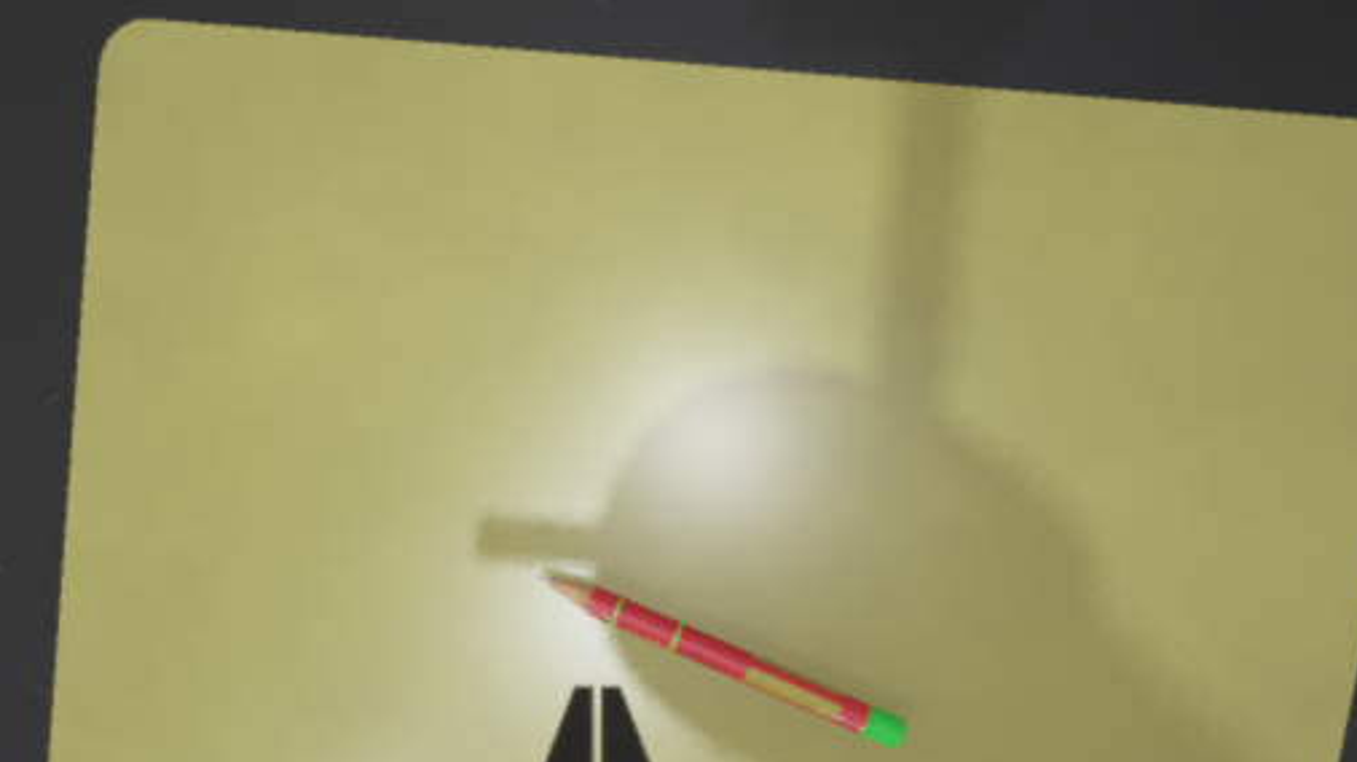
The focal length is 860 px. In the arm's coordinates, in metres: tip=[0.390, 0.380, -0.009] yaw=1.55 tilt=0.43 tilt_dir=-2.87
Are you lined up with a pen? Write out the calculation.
Pen: pixel (733, 661)
Going straight down, the gripper lands at: (635, 591)
Error right in the picture ≈ 0.026 m
Error up in the picture ≈ -0.015 m
Picture right, in the arm's axes = (cos(yaw), sin(yaw)) = (cos(1.55), sin(1.55)) = (0.021, 1.000)
Picture up, in the arm's axes = (-sin(yaw), cos(yaw)) = (-1.000, 0.021)
Move = error right × picture right + error up × picture up = 0.026 × (0.021, 1.000) + (-0.015) × (-1.000, 0.021) = (0.016, 0.026) m
Goal = tip + move = (0.390, 0.380) + (0.016, 0.026) = (0.406, 0.406) m
Distance to move = √(0.016² + 0.026²) = 0.031 m
Lined up (within 0.02 m)? 0.031 ≥ 0.02, so no
